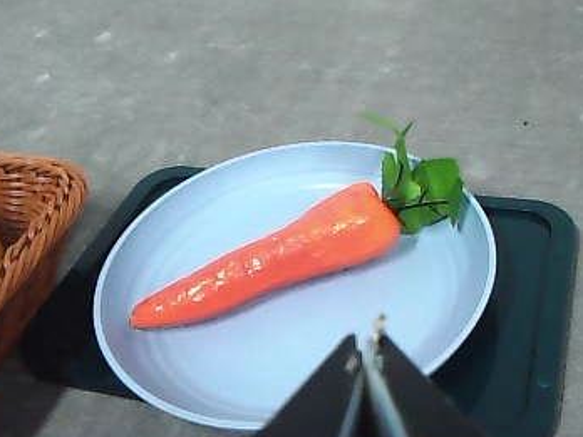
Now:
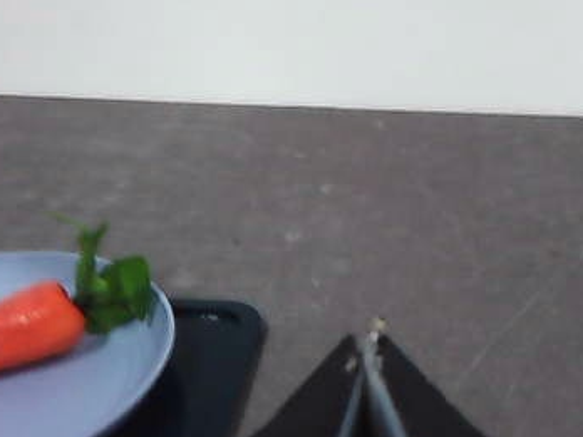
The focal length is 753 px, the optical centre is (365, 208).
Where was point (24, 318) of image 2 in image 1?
[346, 225]
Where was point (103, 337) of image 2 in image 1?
[411, 238]
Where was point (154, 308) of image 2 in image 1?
[465, 213]
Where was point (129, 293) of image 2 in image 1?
[439, 196]
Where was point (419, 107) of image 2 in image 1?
out of view
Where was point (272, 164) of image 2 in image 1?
[551, 22]
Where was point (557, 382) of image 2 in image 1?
out of view
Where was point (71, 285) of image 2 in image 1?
[379, 182]
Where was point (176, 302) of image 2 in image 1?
[478, 198]
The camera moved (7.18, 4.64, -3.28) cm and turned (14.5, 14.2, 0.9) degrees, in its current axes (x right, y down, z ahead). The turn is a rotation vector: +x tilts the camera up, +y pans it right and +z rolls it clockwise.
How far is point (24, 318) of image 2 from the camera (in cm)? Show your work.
Same point in image 1: (346, 225)
Lens distortion: small
With the camera's turn undone = (346, 225) rotated by (-14.5, -14.2, -0.9) degrees = (150, 428)
Disparity in x = 150 - 24 = 126 px
Pixels from centre = 150 - 365 = -215 px
Depth = (focal length * move right - pixels from centre * move ahead) / disparity = (753 * 7.18 - (-215) * (-3.28)) / 126 = (5406.54 - 705.2) / 126 = 4701.34 / 126 = 37.3 cm
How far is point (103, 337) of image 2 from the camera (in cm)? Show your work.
Same point in image 1: (411, 238)
Lens distortion: small
With the camera's turn undone = (411, 238) rotated by (-14.5, -14.2, -0.9) degrees = (222, 439)
Disparity in x = 222 - 103 = 119 px
Pixels from centre = 222 - 365 = -143 px
Depth = (focal length * move right - pixels from centre * move ahead) / disparity = (753 * 7.18 - (-143) * (-3.28)) / 119 = (5406.54 - 469.04) / 119 = 4937.5 / 119 = 41.5 cm
